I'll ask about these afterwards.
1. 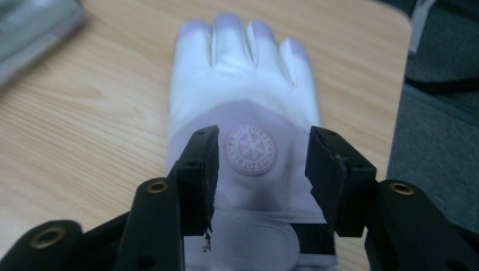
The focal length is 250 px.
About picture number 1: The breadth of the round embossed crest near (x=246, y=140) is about 28 millimeters.
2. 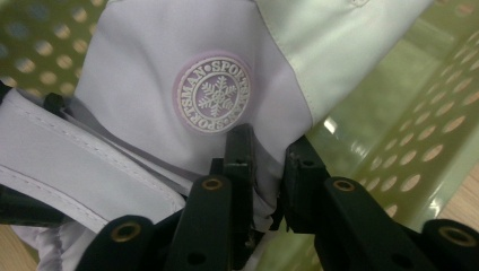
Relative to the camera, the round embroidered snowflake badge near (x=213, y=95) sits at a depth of 84 millimeters.
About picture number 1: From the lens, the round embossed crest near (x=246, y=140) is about 141 millimeters away.
